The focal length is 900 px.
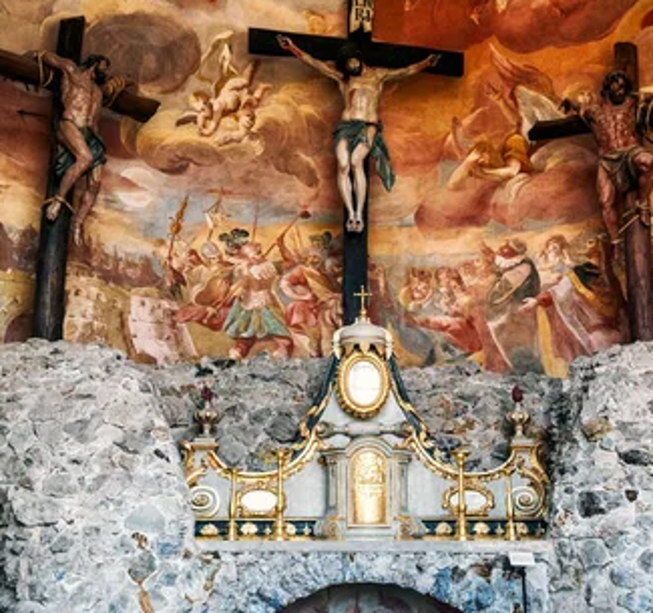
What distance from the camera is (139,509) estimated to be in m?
8.60

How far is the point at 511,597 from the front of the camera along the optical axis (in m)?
9.32

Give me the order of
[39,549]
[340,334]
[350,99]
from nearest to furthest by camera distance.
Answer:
[39,549]
[340,334]
[350,99]

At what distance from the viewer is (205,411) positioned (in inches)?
392

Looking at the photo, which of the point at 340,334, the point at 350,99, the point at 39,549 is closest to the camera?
the point at 39,549

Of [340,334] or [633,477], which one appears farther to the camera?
[340,334]

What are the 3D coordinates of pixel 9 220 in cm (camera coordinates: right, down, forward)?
(-422, -116, 1230)

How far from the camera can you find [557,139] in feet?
42.8

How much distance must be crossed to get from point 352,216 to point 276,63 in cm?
319

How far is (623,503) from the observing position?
8.73 meters

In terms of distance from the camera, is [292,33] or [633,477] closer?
[633,477]

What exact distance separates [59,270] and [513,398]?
5738 mm

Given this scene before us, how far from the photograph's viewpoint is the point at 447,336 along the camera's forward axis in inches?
508

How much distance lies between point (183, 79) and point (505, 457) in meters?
7.30

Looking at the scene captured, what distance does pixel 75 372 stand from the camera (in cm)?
914

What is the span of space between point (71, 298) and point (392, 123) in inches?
213

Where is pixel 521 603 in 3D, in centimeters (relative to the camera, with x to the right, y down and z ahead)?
(200, 303, 927)

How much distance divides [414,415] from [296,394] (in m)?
1.82

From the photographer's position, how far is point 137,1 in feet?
43.6

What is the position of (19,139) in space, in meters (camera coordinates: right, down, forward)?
(-4.20, -2.29, 12.56)

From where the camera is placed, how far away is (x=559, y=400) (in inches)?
442

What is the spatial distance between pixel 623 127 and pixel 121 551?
798cm

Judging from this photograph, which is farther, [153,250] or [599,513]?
[153,250]
